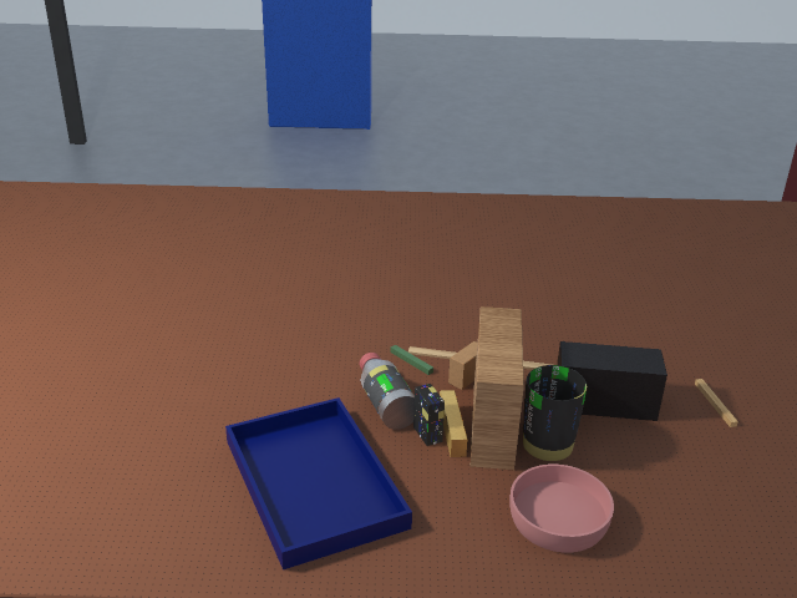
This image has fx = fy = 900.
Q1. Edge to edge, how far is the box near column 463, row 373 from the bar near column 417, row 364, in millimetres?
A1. 32 millimetres

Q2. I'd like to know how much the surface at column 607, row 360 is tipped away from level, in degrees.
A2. 0°

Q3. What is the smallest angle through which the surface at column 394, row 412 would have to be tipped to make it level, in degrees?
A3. 90°

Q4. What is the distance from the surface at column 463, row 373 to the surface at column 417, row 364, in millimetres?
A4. 80 millimetres

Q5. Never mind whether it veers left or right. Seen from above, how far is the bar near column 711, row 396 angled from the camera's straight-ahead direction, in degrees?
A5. 13°

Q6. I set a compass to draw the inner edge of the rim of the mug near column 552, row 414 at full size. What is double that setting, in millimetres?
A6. 71 millimetres

